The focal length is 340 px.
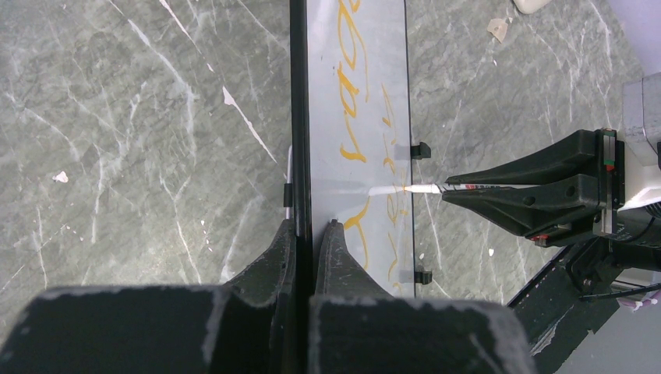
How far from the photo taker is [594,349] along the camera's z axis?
490 mm

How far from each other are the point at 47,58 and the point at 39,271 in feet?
0.666

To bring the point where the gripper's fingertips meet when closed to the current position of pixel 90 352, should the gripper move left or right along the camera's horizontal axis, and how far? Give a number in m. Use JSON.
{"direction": "left", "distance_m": 0.017}

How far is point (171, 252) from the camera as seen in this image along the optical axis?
0.343 metres

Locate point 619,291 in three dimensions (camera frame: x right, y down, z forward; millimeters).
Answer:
(443, 156, 508)

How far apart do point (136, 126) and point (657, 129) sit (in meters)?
0.407

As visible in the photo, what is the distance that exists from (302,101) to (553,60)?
1.766 ft

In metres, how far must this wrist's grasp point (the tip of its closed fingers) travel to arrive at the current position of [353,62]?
0.099

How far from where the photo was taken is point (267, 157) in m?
0.375

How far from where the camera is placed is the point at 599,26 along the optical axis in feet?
1.747

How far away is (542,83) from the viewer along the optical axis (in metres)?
0.494

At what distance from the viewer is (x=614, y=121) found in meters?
0.531

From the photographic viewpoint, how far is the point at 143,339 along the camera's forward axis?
3.3 centimetres

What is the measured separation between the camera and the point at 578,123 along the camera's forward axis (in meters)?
0.509

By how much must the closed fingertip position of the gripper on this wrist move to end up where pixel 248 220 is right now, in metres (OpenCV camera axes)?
(-0.082, 0.016, 0.217)

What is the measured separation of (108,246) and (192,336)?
36.0cm

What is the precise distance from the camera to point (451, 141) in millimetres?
444

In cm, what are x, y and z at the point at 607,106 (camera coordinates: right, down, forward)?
(44.2, -13.2, 52.8)

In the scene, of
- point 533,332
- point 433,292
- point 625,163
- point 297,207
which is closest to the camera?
point 297,207

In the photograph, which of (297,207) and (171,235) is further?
(171,235)

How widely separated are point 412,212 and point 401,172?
0.093 metres

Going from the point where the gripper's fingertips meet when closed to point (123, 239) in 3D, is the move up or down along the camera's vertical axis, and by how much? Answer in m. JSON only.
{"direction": "down", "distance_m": 0.033}

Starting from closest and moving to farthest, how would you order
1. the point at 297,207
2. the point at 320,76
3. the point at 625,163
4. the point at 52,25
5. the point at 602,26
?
the point at 297,207 < the point at 320,76 < the point at 625,163 < the point at 52,25 < the point at 602,26

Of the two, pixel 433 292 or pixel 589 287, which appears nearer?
pixel 433 292

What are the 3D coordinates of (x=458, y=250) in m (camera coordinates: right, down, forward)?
(0.169, 0.080, 0.439)

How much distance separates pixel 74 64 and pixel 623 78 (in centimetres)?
76.2
